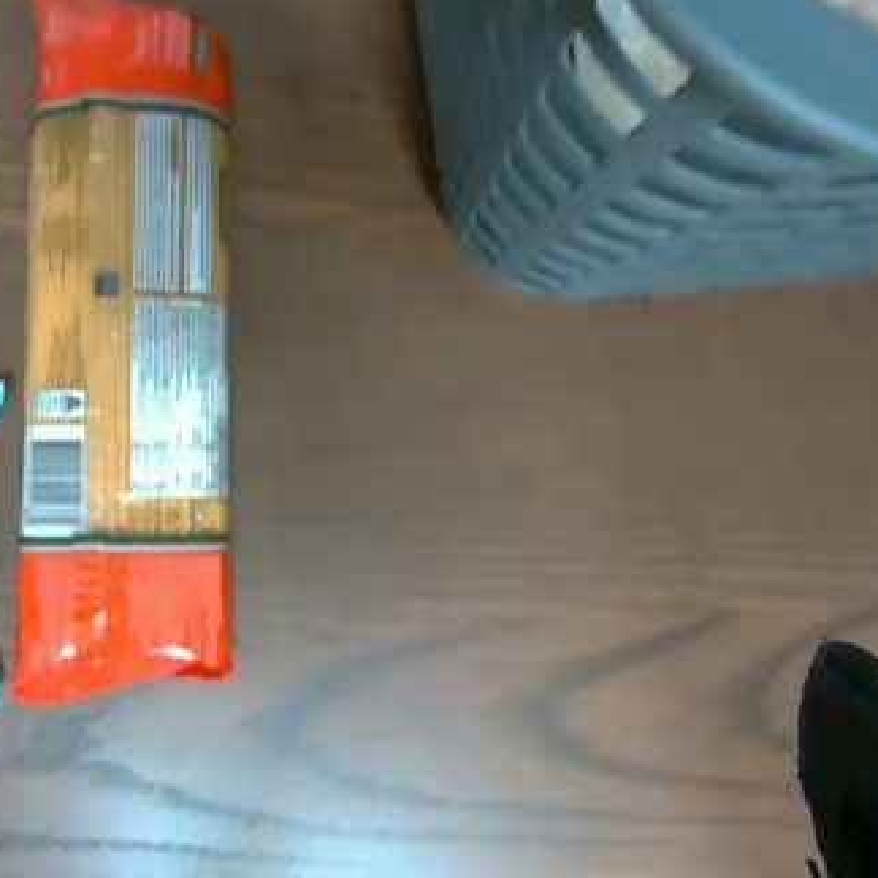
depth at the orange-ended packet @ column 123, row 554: 13.5 inches
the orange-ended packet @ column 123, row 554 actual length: 11.0 inches
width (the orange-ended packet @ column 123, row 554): 3.2 inches
